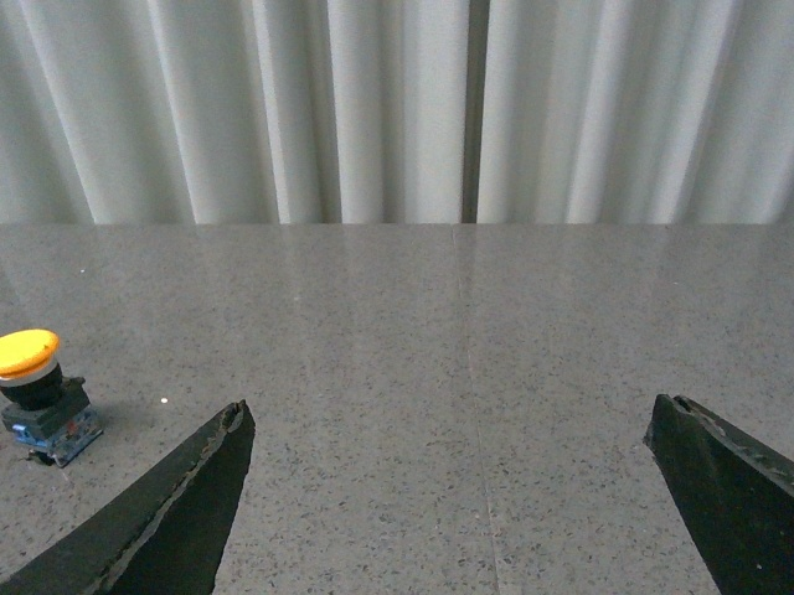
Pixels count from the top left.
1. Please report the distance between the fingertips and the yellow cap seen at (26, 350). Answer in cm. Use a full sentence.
Distance from the claw tips to the yellow cap seen at (26, 350) is estimated at 27.9 centimeters.
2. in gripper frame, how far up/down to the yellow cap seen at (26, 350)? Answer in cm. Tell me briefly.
Move the gripper 9.1 centimeters down.
